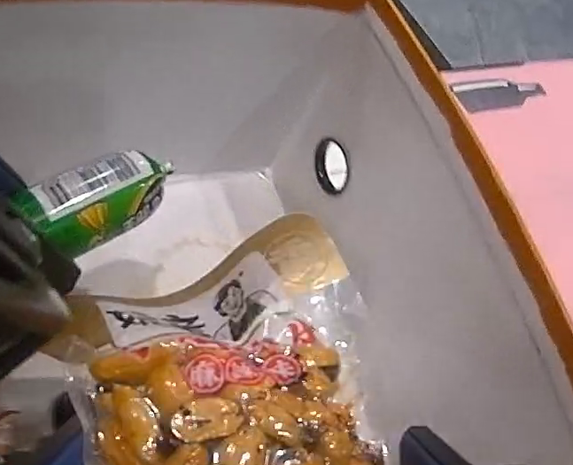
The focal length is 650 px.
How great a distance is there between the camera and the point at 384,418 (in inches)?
9.73

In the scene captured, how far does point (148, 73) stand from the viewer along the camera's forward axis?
22.1 cm

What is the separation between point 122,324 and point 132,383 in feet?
0.060

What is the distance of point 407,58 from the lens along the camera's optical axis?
0.220 meters

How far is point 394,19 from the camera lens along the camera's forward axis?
0.223 metres

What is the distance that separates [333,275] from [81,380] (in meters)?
0.070

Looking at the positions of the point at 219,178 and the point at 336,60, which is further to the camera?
the point at 219,178

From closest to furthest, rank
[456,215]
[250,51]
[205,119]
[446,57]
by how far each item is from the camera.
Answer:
[456,215]
[250,51]
[205,119]
[446,57]

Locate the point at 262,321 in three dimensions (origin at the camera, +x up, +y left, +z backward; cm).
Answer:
(-2.2, 0.6, -16.0)

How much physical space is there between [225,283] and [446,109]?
0.096 metres

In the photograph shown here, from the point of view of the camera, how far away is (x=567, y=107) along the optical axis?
1.540ft

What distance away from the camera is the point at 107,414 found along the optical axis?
0.440 feet

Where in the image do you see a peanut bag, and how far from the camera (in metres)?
[244, 425], 0.138 metres

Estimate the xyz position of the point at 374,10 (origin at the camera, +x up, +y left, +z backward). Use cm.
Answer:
(8.0, -3.2, -22.8)

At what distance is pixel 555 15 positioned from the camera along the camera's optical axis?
1462 millimetres

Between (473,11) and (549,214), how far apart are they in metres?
1.032

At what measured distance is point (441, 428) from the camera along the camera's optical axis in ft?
0.719

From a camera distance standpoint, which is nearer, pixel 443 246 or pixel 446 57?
pixel 443 246
